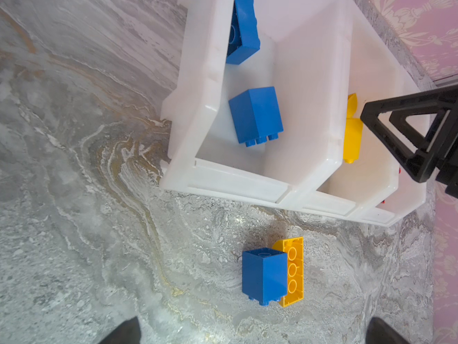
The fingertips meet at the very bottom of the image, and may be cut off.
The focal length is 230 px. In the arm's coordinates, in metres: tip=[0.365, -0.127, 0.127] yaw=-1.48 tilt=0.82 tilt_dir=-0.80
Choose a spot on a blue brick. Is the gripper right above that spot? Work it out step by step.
Blue brick: pixel (245, 41)
Going straight down, the gripper lands at: (160, 268)
Gap right in the picture: about 0.056 m
Gap up in the picture: about 0.172 m
Picture right, in the arm's axes = (cos(yaw), sin(yaw)) = (cos(-1.48), sin(-1.48)) = (0.091, -0.996)
Picture up, in the arm's axes = (-sin(yaw), cos(yaw)) = (0.996, 0.091)
Move = gap right * picture right + gap up * picture up = 0.056 * (0.091, -0.996) + 0.172 * (0.996, 0.091) = (0.176, -0.040) m
Target = tip + move = (0.365, -0.127) + (0.176, -0.040) = (0.541, -0.167) m
Distance to move = sqrt(0.176^2 + (-0.040)^2) = 0.180 m
Lined up (within 0.02 m)? 0.180 >= 0.02, so no
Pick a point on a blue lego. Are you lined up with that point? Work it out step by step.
Blue lego: pixel (263, 262)
Going straight down, the gripper lands at: (160, 268)
Gap right in the picture: about 0.079 m
Gap up in the picture: about -0.002 m
Picture right, in the arm's axes = (cos(yaw), sin(yaw)) = (cos(-1.48), sin(-1.48)) = (0.091, -0.996)
Picture up, in the arm's axes = (-sin(yaw), cos(yaw)) = (0.996, 0.091)
Move = gap right * picture right + gap up * picture up = 0.079 * (0.091, -0.996) + (-0.002) * (0.996, 0.091) = (0.005, -0.079) m
Target = tip + move = (0.365, -0.127) + (0.005, -0.079) = (0.370, -0.206) m
Distance to move = sqrt(0.005^2 + (-0.079)^2) = 0.079 m
Lined up (within 0.02 m)? 0.079 >= 0.02, so no
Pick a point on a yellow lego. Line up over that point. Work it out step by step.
Yellow lego: pixel (291, 246)
Going straight down, the gripper lands at: (160, 268)
Gap right in the picture: about 0.129 m
Gap up in the picture: about 0.003 m
Picture right, in the arm's axes = (cos(yaw), sin(yaw)) = (cos(-1.48), sin(-1.48)) = (0.091, -0.996)
Picture up, in the arm's axes = (-sin(yaw), cos(yaw)) = (0.996, 0.091)
Move = gap right * picture right + gap up * picture up = 0.129 * (0.091, -0.996) + 0.003 * (0.996, 0.091) = (0.015, -0.128) m
Target = tip + move = (0.365, -0.127) + (0.015, -0.128) = (0.380, -0.255) m
Distance to move = sqrt(0.015^2 + (-0.128)^2) = 0.129 m
Lined up already (within 0.02 m)? 0.129 >= 0.02, so no
